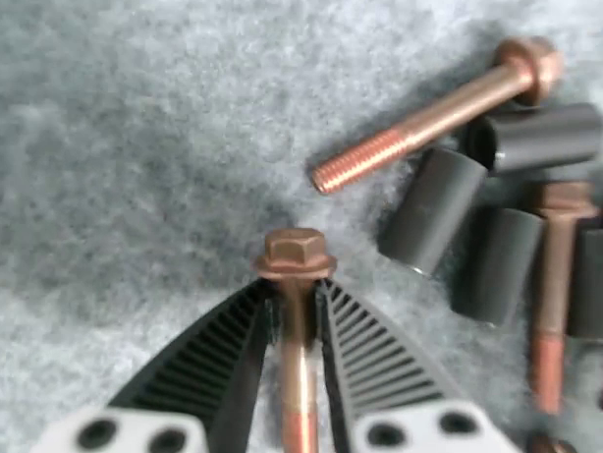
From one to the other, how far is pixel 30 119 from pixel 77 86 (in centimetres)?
1.4

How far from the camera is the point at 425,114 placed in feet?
0.402

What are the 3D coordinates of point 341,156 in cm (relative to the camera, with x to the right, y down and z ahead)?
(1.1, -1.9, 12.2)

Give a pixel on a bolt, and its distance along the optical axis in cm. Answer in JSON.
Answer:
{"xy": [296, 254], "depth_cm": 11.2}

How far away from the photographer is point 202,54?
11.8cm

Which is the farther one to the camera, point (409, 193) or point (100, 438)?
point (409, 193)

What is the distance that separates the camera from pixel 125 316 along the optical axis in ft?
0.396

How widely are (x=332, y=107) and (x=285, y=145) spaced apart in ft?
0.056

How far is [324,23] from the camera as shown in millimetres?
122

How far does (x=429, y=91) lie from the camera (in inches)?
5.06

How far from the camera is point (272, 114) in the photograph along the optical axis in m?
0.122

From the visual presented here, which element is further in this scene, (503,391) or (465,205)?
(503,391)

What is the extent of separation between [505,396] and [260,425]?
0.077 m

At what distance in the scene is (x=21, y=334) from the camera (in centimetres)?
11.7

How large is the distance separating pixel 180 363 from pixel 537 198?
107mm

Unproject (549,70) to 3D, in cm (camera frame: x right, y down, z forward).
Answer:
(6.6, -4.2, 11.9)

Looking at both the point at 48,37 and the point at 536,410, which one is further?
the point at 536,410

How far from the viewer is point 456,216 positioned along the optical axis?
120mm
